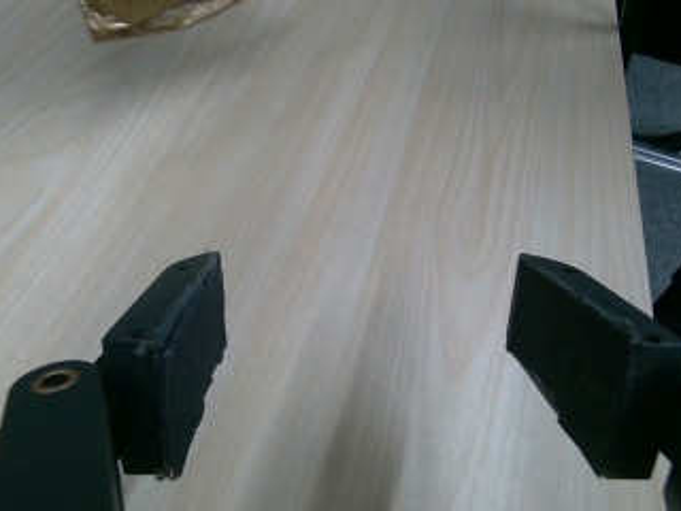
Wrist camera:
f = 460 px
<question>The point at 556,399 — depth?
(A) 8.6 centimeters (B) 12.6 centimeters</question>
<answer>(A)</answer>
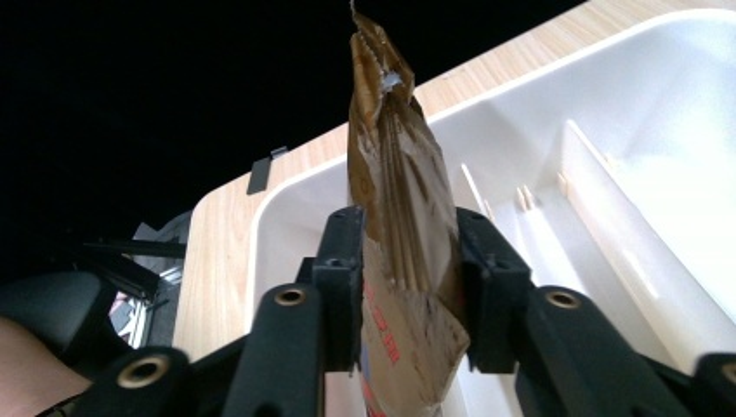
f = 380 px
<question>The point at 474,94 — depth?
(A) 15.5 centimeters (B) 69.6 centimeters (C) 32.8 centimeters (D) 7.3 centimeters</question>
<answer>(C)</answer>
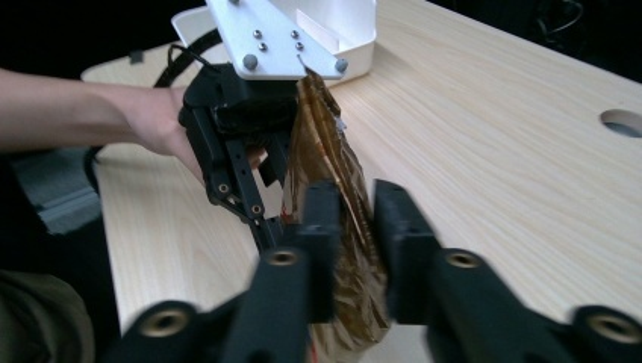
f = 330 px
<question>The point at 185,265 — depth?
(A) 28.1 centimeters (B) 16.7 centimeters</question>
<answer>(A)</answer>
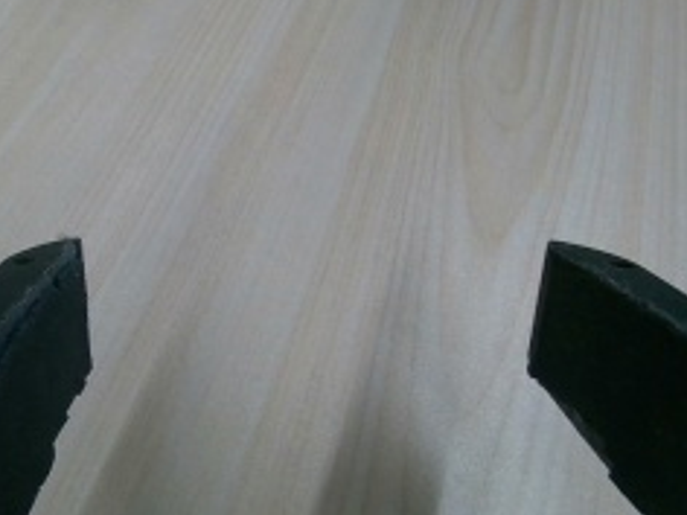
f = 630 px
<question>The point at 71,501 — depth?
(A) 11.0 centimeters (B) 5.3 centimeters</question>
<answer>(A)</answer>
